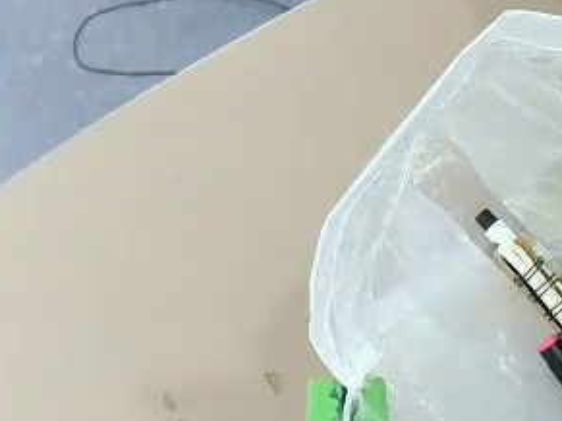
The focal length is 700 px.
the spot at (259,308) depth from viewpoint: 38cm
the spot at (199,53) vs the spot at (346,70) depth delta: 105cm
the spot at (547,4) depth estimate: 41cm
